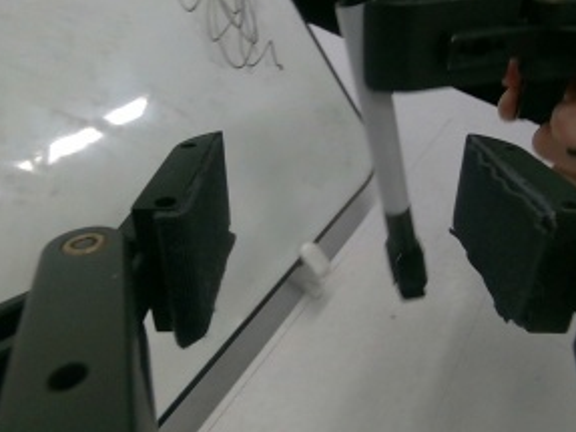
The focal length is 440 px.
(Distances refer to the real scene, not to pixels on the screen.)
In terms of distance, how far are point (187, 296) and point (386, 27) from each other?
80 millimetres

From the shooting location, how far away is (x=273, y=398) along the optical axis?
9.08 inches

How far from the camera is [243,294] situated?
22.5 cm

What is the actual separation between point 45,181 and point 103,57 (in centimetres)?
6.4

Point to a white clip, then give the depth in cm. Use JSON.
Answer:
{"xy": [314, 264], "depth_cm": 25.0}

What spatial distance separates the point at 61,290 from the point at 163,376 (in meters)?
0.14

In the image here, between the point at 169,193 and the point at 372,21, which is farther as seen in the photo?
the point at 372,21

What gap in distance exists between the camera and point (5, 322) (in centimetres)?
7.7

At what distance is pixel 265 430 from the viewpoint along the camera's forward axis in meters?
0.22

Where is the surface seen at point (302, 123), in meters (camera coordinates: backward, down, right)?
(-0.273, -0.058, 0.009)

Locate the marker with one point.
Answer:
[384, 155]

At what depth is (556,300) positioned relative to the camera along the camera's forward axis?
0.254 feet

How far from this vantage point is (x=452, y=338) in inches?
10.46

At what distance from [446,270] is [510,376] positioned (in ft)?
0.26

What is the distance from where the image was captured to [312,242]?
0.26 metres

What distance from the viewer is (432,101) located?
445 millimetres

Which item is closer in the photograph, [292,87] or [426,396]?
[426,396]

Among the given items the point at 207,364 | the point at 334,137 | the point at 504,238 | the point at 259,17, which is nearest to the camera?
the point at 504,238

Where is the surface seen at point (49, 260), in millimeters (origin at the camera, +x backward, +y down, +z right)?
(-75, 7, -40)
